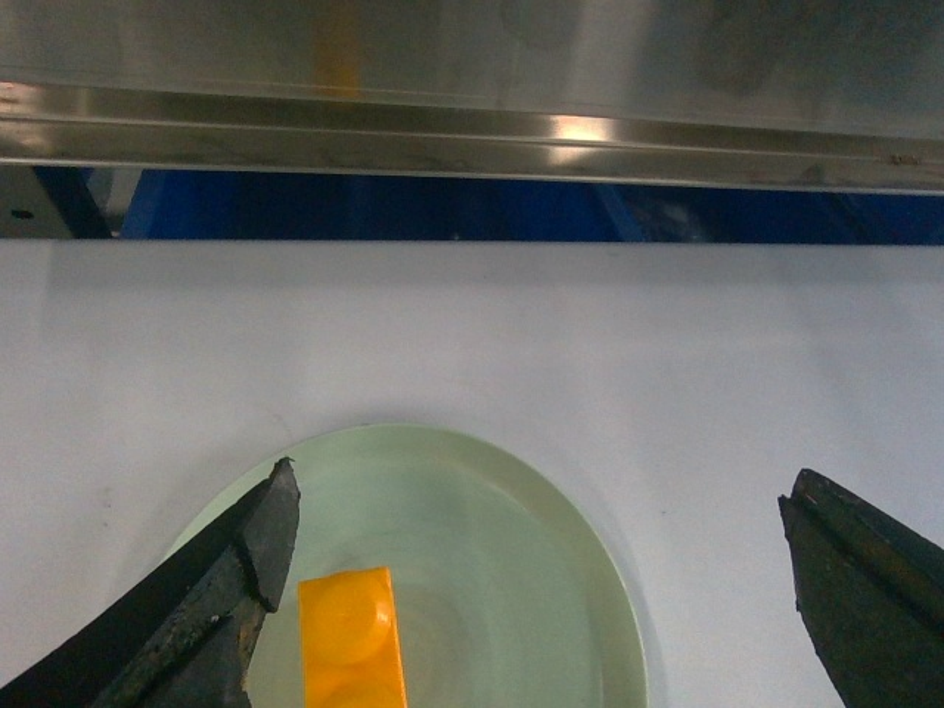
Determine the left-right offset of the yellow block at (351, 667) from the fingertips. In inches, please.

1.8 in left

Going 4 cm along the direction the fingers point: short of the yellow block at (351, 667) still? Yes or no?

No

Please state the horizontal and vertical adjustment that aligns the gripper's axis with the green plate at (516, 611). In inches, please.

0.2 in right and 5.3 in down

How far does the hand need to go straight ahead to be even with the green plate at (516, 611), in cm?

~7.9 cm

